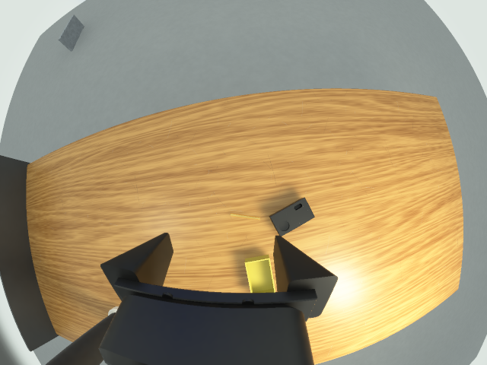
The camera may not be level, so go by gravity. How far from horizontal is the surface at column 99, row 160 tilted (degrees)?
0
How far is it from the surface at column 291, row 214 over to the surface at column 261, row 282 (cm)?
15.7
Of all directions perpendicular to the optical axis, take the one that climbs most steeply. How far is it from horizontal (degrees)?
7
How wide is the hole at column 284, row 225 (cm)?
2.1
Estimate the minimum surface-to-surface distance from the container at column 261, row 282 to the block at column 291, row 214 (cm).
4.6
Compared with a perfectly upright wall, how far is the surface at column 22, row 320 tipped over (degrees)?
0
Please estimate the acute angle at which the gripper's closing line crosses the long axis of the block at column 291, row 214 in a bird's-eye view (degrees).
28
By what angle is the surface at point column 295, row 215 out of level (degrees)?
0
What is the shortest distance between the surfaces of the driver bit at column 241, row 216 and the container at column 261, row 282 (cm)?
7.4
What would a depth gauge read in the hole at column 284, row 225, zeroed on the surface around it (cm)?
0.6
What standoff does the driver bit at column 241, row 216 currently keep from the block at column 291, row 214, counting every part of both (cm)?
1.8
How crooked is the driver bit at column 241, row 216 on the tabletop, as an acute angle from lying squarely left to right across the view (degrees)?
8
